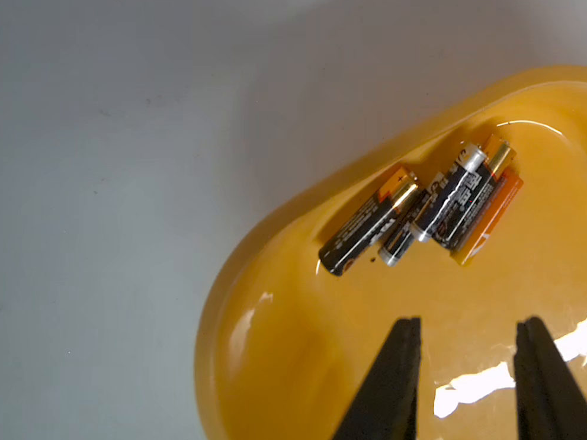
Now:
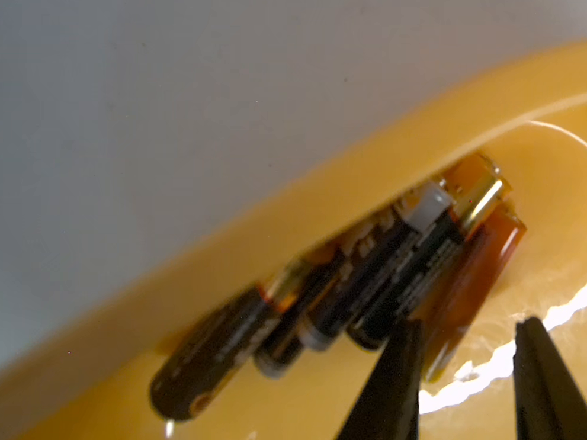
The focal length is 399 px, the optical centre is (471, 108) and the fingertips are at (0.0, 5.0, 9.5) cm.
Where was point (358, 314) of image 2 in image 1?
[440, 225]
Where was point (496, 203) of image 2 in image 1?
[509, 161]
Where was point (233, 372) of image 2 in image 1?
[368, 248]
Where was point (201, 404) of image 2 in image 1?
[347, 266]
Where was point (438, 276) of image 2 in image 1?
[481, 205]
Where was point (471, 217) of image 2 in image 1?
[495, 168]
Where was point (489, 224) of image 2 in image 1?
[505, 174]
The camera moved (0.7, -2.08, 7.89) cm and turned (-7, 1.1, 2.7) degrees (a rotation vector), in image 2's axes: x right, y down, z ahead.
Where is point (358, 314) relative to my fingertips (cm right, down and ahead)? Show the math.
Match in image 1: (440, 225)
Lens distortion: small
With the camera's turn undone = (440, 225) rotated by (7, -1.1, -2.7) degrees = (438, 175)
Shift in y = 175 - 314 = -139 px
Pixels from centre = 175 - 108 = 67 px
Depth = (focal length * move down - pixels from centre * move ahead) / shift = (399 * (-2.08) - 67 * 7.89) / (-139) = (-829.92 - 528.63) / (-139) = -1358.55 / (-139) = 9.8 cm
Right of the camera: about -2.8 cm
Down from the camera: about 4.7 cm
Offset = (right, down, depth) - fingertips = (-2.8, 4.7, 9.8) - (0.0, 5.0, 9.5) = (-2.8, -0.3, 0.3) cm
Between the fingers? maybe
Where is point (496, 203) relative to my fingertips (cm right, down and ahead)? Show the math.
Match in image 1: (509, 161)
Lens distortion: small
With the camera's turn undone = (509, 161) rotated by (7, -1.1, -2.7) degrees = (502, 110)
Shift in y = 110 - 203 = -93 px
Pixels from centre = 110 - 108 = 2 px
Depth = (focal length * move down - pixels from centre * move ahead) / shift = (399 * (-2.08) - 2 * 7.89) / (-93) = (-829.92 - 15.78) / (-93) = -845.7 / (-93) = 9.1 cm
Right of the camera: about 0.6 cm
Down from the camera: about 2.0 cm
Offset = (right, down, depth) - fingertips = (0.6, 2.0, 9.1) - (0.0, 5.0, 9.5) = (0.6, -3.0, -0.4) cm
Between the fingers? no
